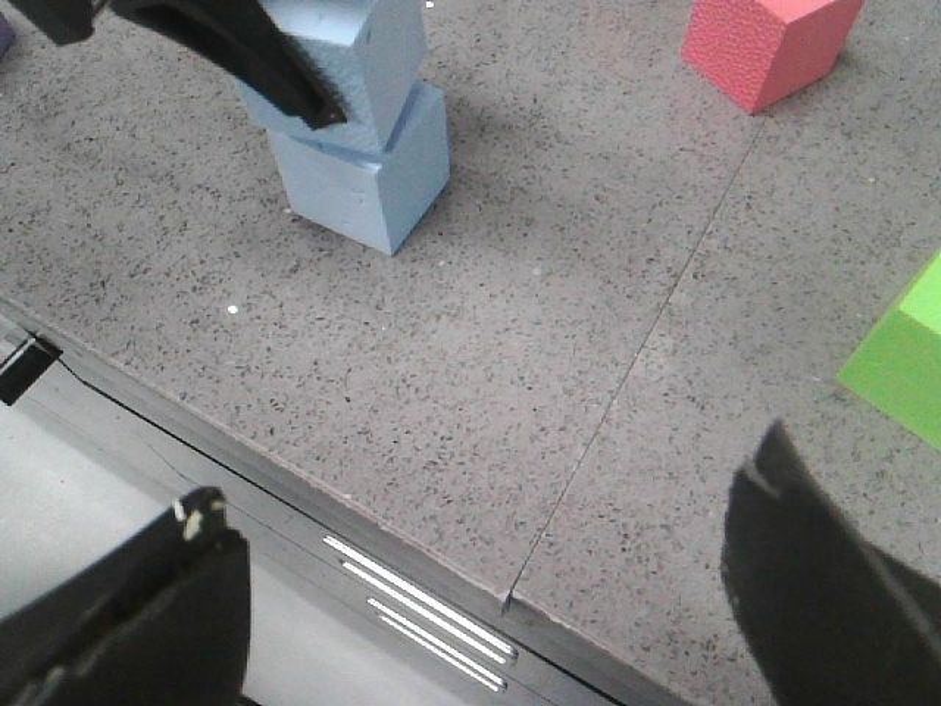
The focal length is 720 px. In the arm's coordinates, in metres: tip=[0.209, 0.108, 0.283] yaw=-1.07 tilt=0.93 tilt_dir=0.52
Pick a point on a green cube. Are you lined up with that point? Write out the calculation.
Green cube: pixel (893, 371)
Going straight down, the gripper lands at: (496, 685)
Error right in the image ≈ 0.163 m
Error up in the image ≈ 0.110 m
Image right, in the arm's axes = (cos(yaw), sin(yaw)) = (cos(-1.07), sin(-1.07)) = (0.480, -0.877)
Image up, in the arm's axes = (-sin(yaw), cos(yaw)) = (0.877, 0.480)
Move = error right · image right + error up · image up = 0.163 · (0.480, -0.877) + 0.110 · (0.877, 0.480) = (0.175, -0.090) m
Target = tip + move = (0.209, 0.108) + (0.175, -0.090) = (0.384, 0.018) m
Length of the move = √(0.175² + (-0.090)²) = 0.197 m
Lined up (within 0.02 m)? 0.197 ≥ 0.02, so no
